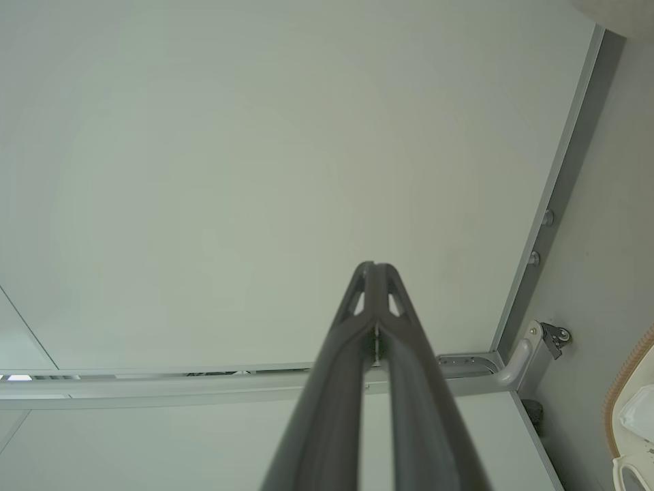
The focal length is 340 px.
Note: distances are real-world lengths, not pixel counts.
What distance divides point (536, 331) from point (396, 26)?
25.37 inches

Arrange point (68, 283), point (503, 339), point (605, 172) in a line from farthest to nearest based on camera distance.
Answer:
point (503, 339)
point (68, 283)
point (605, 172)

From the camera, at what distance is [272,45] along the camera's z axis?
0.516 meters

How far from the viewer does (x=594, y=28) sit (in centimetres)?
46.5

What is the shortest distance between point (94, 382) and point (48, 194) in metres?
0.440

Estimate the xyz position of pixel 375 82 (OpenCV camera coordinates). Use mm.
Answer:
(80, -265, 535)

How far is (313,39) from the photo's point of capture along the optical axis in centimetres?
50.8

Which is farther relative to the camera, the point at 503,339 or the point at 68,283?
the point at 503,339

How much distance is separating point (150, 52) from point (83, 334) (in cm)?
62.9

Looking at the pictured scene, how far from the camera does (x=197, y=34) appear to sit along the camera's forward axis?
0.510 metres

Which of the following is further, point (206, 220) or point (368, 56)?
point (206, 220)

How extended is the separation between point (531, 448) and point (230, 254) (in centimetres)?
74.0

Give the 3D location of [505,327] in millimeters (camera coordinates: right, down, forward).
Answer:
(511, 237, 903)

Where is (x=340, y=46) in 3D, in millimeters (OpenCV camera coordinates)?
(22, -308, 511)

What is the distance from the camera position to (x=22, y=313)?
76.5 cm

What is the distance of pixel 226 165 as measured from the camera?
0.612 meters

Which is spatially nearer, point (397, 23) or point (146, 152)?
point (397, 23)

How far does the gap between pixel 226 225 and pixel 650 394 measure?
70.2 cm

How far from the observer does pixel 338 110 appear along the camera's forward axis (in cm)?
56.1

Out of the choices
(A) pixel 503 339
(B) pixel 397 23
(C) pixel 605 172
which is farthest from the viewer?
(A) pixel 503 339

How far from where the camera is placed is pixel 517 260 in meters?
0.711

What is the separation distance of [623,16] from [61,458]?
1.019 meters

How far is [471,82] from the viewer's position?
524mm
